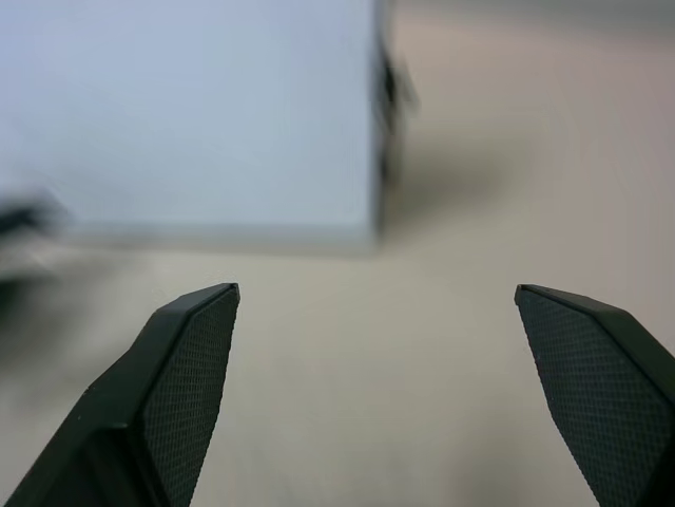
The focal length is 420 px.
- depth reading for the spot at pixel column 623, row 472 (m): 0.065
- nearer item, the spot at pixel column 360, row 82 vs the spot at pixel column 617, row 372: spot at pixel column 617, row 372
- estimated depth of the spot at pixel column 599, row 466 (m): 0.071
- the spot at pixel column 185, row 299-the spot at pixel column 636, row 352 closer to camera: spot at pixel column 636, row 352
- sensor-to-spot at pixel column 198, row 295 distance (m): 0.091
